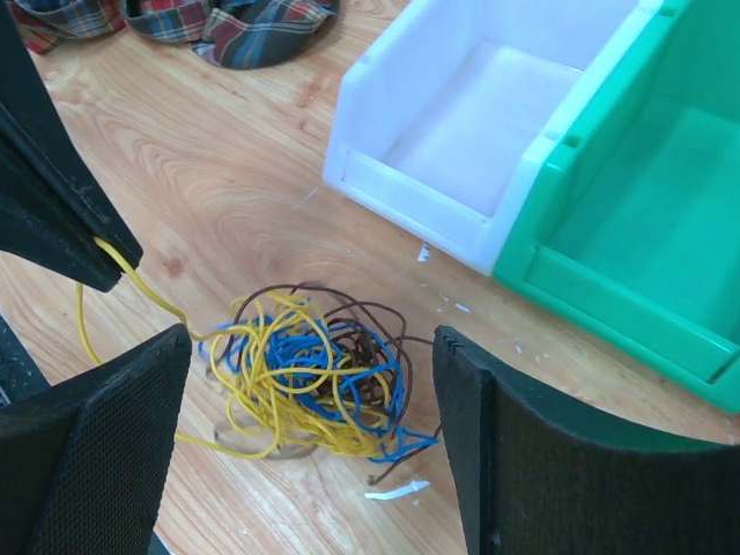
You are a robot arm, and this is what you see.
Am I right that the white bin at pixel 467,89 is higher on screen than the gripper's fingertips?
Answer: Yes
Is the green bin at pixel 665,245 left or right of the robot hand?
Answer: Right
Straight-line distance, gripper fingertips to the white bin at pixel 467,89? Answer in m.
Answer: 0.270 m
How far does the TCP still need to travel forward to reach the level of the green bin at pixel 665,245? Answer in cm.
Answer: 10.8 cm
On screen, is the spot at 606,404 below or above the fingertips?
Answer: Below
